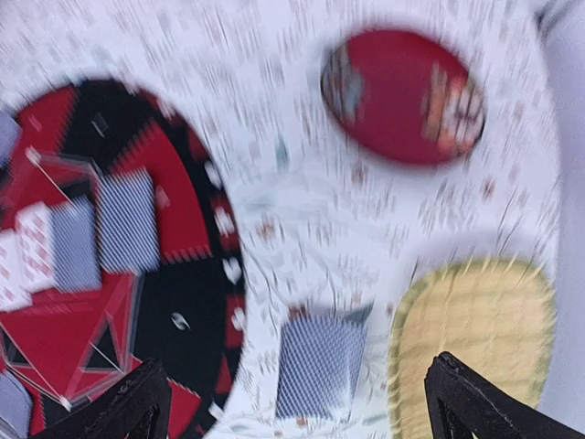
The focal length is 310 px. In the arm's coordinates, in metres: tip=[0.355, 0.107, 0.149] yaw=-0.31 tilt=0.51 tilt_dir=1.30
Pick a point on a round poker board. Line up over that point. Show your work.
Round poker board: pixel (69, 345)
Going straight down, the gripper lands at: (301, 295)
Error right in the image ≈ -0.241 m
Error up in the image ≈ -0.064 m
Image right, in the arm's axes = (cos(yaw), sin(yaw)) = (cos(-0.31), sin(-0.31)) = (0.952, -0.305)
Image up, in the arm's axes = (-sin(yaw), cos(yaw)) = (0.305, 0.952)
Move = error right × image right + error up × image up = -0.241 × (0.952, -0.305) + (-0.064) × (0.305, 0.952) = (-0.249, 0.013) m
Goal = tip + move = (0.355, 0.107) + (-0.249, 0.013) = (0.106, 0.120) m
Length of the move = √((-0.249)² + 0.013²) = 0.249 m
Lined up to begin with (within 0.02 m)? 0.249 ≥ 0.02, so no
